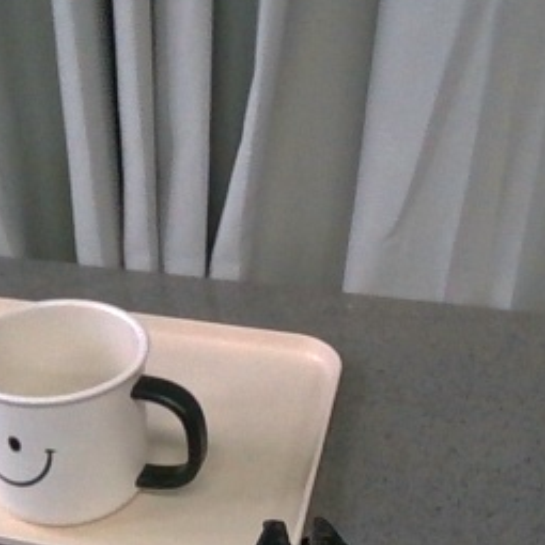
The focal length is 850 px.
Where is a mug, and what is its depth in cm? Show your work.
Pixel: (54, 471)
Endpoints: (43, 302), (117, 507)
Size in the image = √((117 − 43)² + (507 − 302)²) = 218 px
Actual size ≈ 11.6 cm
Distance from the camera = focal length × actual size ÷ size in the image = 850 × 11.6 ÷ 218 = 45.2 cm
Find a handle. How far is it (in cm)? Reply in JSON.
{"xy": [150, 387], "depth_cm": 41.1}
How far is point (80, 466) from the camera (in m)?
0.41
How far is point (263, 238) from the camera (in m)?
0.66
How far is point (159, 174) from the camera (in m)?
0.65
